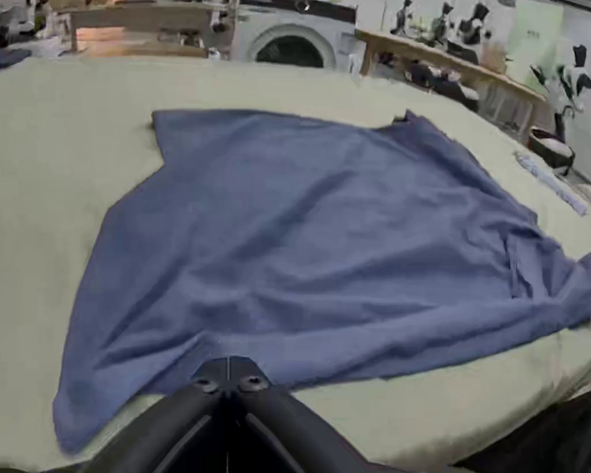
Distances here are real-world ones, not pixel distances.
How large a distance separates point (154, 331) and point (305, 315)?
0.108m

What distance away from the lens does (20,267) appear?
197mm

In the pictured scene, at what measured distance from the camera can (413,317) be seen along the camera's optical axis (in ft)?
0.845

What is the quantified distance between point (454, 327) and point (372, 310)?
0.251 feet

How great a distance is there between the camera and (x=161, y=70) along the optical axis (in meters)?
0.727

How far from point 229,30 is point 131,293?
4.921 ft

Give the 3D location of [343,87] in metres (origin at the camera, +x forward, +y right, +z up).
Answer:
(0.901, 0.155, 0.430)

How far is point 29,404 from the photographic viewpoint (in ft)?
0.435

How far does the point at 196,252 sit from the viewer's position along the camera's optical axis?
0.255 m

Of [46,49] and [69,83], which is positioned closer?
[69,83]

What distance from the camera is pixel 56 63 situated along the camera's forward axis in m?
0.684

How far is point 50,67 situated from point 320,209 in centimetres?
86.2

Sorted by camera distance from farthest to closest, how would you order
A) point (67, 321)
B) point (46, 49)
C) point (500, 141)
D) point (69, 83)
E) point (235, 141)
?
point (46, 49) > point (500, 141) > point (69, 83) > point (235, 141) > point (67, 321)

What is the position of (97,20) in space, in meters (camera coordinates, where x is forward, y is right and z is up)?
(1.155, -0.915, 1.065)

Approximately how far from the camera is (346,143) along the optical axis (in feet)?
1.653

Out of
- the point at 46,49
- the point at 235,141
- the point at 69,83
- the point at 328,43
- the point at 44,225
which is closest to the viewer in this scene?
the point at 44,225

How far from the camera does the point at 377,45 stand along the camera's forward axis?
1458 millimetres

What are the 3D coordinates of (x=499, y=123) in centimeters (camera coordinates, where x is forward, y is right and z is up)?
(409.1, 304.5, 152.5)

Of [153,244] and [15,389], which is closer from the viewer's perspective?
[15,389]

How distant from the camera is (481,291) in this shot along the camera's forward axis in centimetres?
30.9

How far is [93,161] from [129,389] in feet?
0.938

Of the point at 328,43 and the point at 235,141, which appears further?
the point at 328,43

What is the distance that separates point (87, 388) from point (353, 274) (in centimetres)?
22.1
